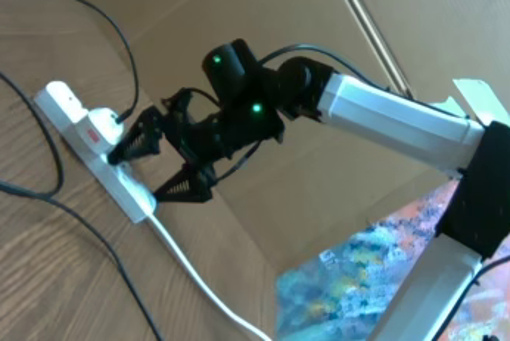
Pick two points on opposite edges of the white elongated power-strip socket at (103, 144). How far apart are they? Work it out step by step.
Real size ≈ 20.2 cm
Opposite edges: (53, 81), (154, 207)
Apparent size = √((154 − 53)² + (207 − 81)²) = 161 px
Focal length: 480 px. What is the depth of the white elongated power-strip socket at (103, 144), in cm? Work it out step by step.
Distance = focal length × real size ÷ apparent size = 480 × 20.2 ÷ 161 = 60.2 cm
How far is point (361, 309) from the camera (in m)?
1.145
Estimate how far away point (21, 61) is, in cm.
60.4
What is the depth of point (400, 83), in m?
0.946
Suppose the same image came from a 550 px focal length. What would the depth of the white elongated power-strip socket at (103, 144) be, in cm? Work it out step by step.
Distance = focal length × real size ÷ apparent size = 550 × 20.2 ÷ 161 = 69.0 cm
